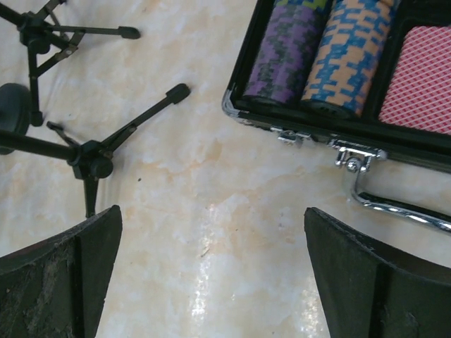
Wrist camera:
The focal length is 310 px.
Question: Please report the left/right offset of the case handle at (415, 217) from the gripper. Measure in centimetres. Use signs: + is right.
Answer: +12.3

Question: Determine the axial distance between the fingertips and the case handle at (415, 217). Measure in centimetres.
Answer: 1.7

